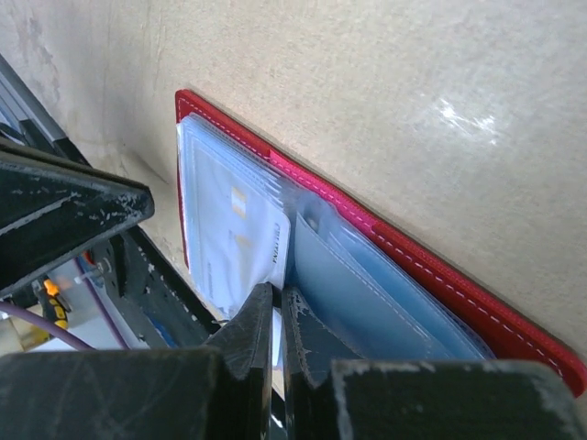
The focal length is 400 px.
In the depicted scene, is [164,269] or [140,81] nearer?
[140,81]

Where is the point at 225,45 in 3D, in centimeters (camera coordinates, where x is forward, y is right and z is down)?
(13.5, -2.3, -5.9)

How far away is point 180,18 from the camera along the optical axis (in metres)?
0.148

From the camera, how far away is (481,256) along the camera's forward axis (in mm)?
95

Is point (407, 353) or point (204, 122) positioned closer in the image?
point (407, 353)

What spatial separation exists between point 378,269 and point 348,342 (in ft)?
0.096

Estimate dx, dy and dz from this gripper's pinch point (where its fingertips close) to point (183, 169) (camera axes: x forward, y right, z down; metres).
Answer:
(0.017, -0.040, -0.049)

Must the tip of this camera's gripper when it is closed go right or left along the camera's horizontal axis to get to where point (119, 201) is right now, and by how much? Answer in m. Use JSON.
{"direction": "left", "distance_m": 0.075}

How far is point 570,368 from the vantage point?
0.087 metres

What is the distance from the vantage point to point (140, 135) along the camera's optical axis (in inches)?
8.32

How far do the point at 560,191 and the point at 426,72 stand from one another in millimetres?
37

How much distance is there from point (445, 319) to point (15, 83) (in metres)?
0.462

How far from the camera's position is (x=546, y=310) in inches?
3.47

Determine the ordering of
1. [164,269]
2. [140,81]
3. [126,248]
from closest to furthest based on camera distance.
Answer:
[140,81]
[164,269]
[126,248]

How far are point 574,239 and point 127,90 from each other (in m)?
0.201

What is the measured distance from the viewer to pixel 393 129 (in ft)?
0.327

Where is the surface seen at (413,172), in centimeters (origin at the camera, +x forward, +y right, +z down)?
(10.0, 3.0, -1.2)

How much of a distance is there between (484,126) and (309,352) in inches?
2.34

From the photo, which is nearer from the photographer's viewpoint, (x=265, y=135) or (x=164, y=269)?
(x=265, y=135)

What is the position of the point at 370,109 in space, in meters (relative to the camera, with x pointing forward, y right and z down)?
(0.103, 0.020, -0.028)

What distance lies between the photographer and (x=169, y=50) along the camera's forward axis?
0.162 m

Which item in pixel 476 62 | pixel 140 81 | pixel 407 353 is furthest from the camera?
pixel 140 81

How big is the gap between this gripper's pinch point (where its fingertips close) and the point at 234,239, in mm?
28

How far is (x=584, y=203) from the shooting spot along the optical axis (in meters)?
0.076

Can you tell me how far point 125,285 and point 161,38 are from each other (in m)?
0.223

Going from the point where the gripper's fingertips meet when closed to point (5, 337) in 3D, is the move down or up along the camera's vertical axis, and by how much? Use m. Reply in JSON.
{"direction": "down", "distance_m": 0.184}

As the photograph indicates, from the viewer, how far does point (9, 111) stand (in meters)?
0.431
